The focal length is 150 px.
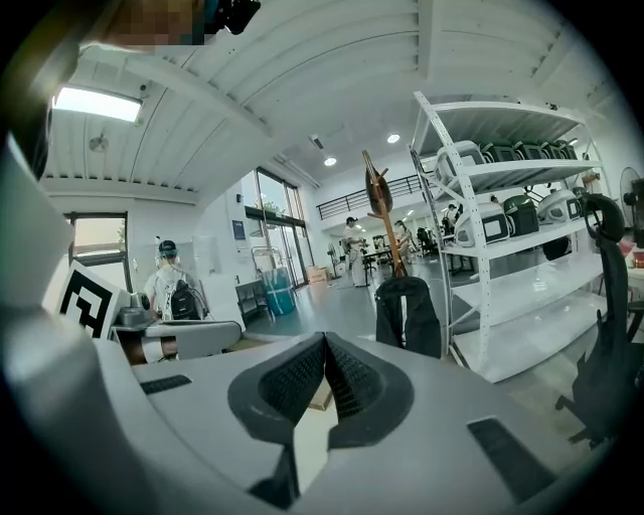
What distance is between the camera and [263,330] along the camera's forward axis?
2.210 metres

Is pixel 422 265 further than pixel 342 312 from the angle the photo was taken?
Yes

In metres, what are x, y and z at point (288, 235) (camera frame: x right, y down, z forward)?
(-1.343, -0.816, 5.388)

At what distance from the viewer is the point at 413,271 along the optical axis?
361.1cm

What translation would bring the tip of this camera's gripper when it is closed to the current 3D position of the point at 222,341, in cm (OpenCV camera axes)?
(-10.1, 3.5, 2.4)

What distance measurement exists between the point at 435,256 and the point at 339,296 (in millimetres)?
3762

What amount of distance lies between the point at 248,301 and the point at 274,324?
3.209ft

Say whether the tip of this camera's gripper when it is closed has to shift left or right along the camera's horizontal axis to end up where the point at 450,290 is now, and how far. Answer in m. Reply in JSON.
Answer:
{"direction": "right", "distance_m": 1.075}

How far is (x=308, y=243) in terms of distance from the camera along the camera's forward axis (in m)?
6.320

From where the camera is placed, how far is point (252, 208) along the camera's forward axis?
3.853 meters

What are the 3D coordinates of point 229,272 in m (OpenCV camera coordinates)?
(-1.902, 0.274, 2.737)

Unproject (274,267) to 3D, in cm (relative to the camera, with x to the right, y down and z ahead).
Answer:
(-150.7, 25.8, 434.5)

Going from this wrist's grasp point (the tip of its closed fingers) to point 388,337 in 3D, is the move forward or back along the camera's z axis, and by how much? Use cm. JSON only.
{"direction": "forward", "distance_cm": 56.0}

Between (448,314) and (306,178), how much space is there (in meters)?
6.808

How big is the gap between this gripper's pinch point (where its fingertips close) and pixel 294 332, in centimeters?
215.7

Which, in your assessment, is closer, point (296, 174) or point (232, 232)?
point (232, 232)

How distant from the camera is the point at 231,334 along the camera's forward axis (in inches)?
5.61

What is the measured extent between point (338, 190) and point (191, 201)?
18.829 ft

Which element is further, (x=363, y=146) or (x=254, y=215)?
(x=363, y=146)

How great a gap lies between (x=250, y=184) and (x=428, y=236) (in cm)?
632.9

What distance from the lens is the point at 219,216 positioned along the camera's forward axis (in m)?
2.764

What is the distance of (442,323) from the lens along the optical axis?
3.952 ft

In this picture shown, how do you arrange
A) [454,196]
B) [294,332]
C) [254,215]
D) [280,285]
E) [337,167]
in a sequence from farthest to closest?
[337,167] > [254,215] > [280,285] > [294,332] > [454,196]

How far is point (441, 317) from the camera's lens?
1310 mm

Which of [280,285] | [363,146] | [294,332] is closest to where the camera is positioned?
[294,332]

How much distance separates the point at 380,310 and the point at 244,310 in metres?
2.989

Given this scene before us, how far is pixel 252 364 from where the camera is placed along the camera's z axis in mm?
65
